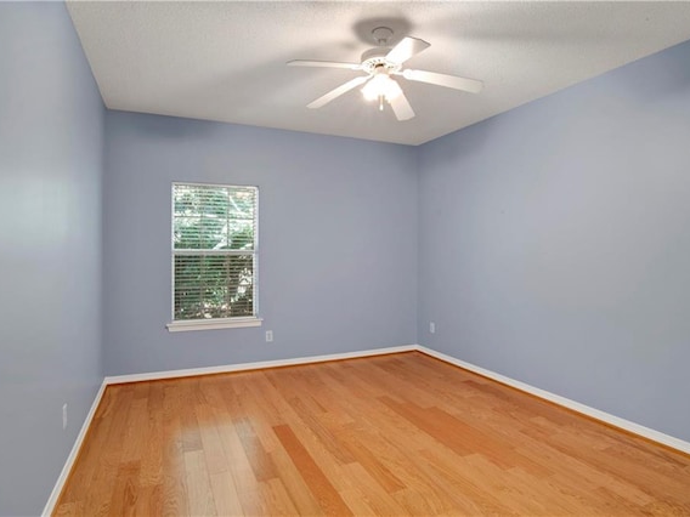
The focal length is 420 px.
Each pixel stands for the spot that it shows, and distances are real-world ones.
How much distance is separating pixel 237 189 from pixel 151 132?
98cm

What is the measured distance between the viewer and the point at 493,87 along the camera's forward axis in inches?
137

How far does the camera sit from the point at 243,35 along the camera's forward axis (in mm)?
2642

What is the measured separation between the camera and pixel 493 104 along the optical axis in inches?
152

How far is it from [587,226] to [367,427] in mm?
2311

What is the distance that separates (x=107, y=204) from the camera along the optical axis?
4.07 meters

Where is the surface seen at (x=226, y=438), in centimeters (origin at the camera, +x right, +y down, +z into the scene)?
(-81, 123, 291)

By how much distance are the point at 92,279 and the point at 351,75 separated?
8.46ft

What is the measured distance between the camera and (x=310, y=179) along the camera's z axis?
15.9 ft

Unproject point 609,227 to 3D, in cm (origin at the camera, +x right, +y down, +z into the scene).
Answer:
(198, -23, 314)

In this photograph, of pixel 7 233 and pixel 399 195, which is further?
pixel 399 195

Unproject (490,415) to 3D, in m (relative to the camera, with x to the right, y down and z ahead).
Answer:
(1.15, 1.24, 3.31)

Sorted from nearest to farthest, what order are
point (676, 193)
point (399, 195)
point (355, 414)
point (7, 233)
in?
point (7, 233)
point (676, 193)
point (355, 414)
point (399, 195)

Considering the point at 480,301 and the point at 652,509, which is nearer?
the point at 652,509

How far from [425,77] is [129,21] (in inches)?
69.9

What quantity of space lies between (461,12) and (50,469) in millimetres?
3181

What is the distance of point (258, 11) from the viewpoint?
2376mm

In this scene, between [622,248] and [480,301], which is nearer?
[622,248]

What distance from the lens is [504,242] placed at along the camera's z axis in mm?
4109

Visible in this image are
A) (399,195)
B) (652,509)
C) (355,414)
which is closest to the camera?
(652,509)

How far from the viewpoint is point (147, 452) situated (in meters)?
2.74

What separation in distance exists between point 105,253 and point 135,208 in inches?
20.0

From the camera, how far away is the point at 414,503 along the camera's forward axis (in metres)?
2.17
